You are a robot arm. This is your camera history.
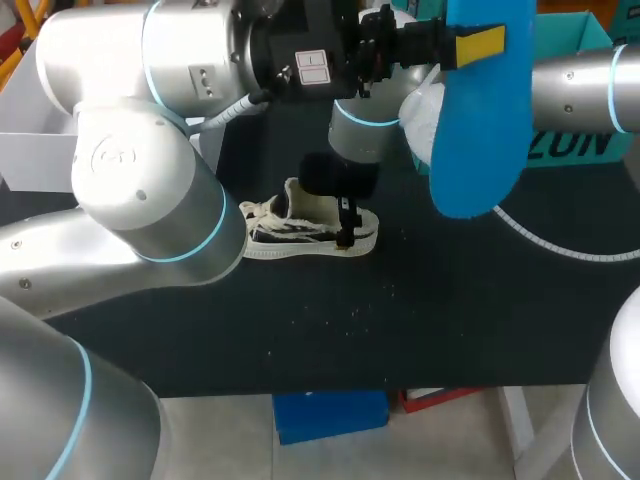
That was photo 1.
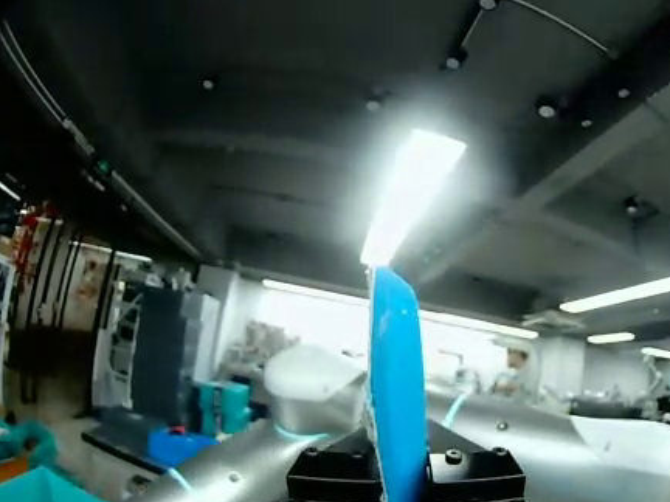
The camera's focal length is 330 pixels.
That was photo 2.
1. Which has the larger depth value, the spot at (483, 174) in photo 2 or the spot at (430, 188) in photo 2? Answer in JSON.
{"estimate": "spot at (483, 174) in photo 2"}
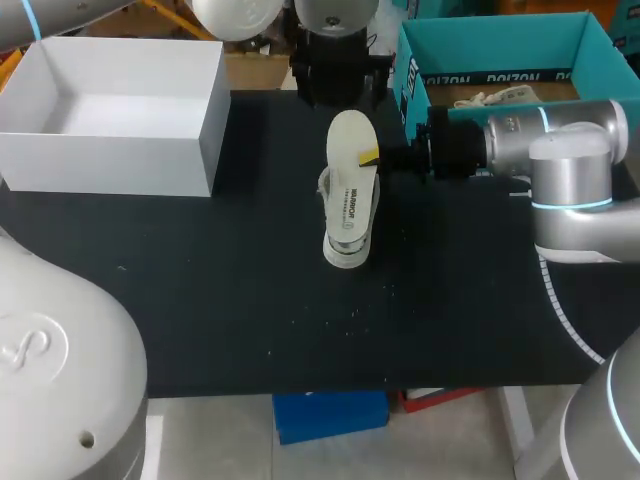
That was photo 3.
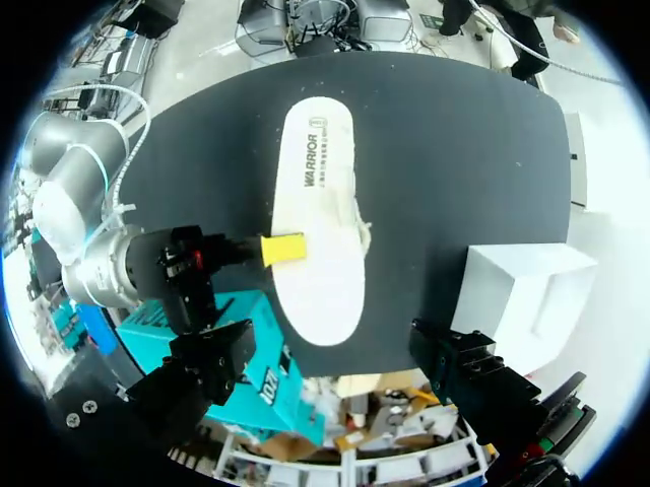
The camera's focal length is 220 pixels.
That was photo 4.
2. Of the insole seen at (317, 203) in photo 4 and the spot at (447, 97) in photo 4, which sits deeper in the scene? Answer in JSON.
{"estimate": "spot at (447, 97) in photo 4"}
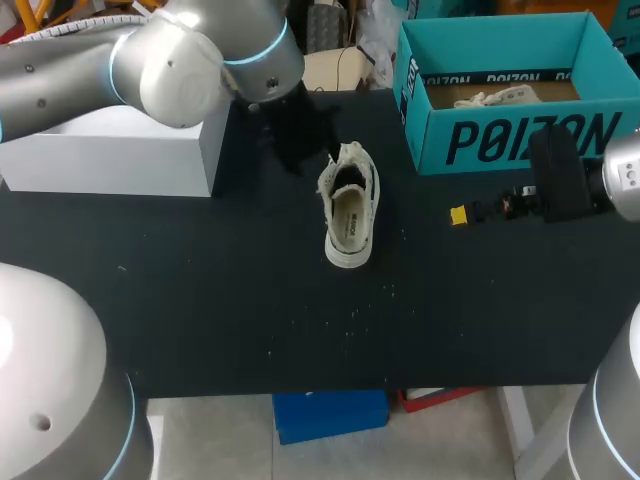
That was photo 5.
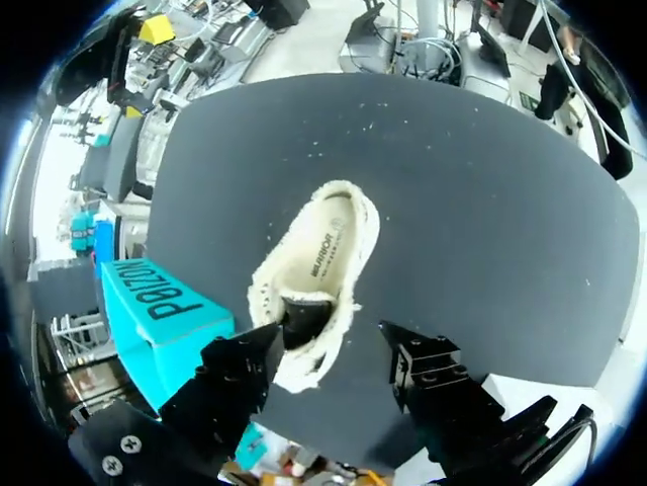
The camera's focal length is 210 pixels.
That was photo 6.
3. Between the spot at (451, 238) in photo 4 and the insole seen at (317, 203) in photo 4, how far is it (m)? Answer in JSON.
{"estimate_m": 0.28}
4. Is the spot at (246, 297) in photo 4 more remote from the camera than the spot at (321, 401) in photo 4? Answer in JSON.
{"estimate": false}
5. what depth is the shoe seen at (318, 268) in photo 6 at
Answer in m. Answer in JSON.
{"estimate_m": 0.23}
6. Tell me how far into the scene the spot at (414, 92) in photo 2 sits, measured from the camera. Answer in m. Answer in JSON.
{"estimate_m": 2.07}
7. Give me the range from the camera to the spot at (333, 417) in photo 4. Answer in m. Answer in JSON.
{"estimate_m": 1.40}
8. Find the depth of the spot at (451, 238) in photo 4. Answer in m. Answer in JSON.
{"estimate_m": 0.34}
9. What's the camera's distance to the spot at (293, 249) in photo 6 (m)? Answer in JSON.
{"estimate_m": 0.21}
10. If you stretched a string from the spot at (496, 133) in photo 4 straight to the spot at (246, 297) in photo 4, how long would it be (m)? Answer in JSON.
{"estimate_m": 0.57}
